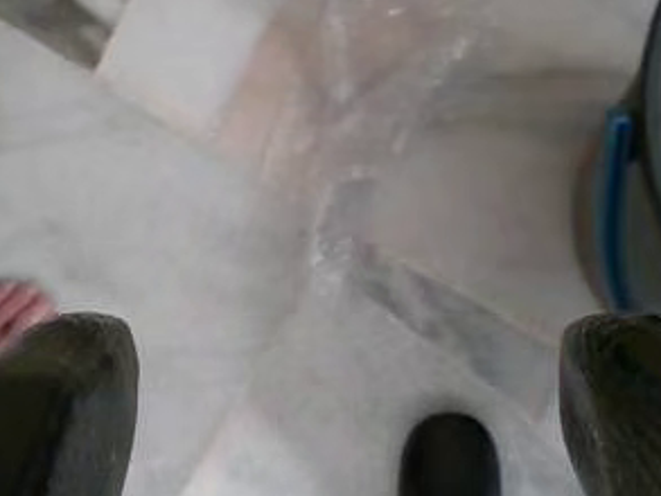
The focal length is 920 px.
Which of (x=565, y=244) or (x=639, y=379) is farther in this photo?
(x=565, y=244)

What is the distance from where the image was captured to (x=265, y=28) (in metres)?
0.706

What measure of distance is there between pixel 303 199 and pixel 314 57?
4.32 inches

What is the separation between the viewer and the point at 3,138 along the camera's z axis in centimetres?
71.3

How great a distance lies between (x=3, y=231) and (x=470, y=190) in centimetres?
36.2

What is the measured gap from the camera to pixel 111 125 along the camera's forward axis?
0.706m

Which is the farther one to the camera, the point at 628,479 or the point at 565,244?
the point at 565,244

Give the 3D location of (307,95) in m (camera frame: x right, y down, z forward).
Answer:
(-0.018, -0.115, 0.695)

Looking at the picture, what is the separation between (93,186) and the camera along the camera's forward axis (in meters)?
0.701

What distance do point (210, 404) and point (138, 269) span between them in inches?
4.61

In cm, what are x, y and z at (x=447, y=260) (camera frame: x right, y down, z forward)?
(8.5, 1.0, 67.4)

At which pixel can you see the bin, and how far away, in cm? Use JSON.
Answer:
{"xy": [659, 55], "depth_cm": 39.9}

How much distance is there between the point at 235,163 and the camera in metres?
0.694

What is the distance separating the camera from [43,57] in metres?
0.717

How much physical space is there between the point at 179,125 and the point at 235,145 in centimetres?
4.8

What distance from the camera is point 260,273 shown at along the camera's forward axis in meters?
0.680

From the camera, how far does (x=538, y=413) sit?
2.152ft
